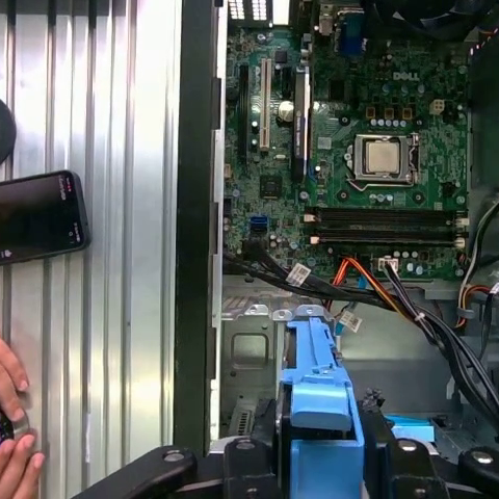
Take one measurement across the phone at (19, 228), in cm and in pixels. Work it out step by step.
Real size ≈ 7.8 cm
Opposite edges: (11, 181), (26, 260)
Size in the image = sqrt((26 - 11)^2 + (260 - 181)^2) = 80 px
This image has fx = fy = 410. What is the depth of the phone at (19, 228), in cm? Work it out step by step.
Distance from the camera = focal length * real size / size in the image = 410 * 7.8 / 80 = 40.0 cm
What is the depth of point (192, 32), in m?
0.243
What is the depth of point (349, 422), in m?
0.114
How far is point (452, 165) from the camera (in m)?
0.409
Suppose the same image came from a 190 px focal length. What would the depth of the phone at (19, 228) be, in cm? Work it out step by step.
Distance from the camera = focal length * real size / size in the image = 190 * 7.8 / 80 = 18.5 cm
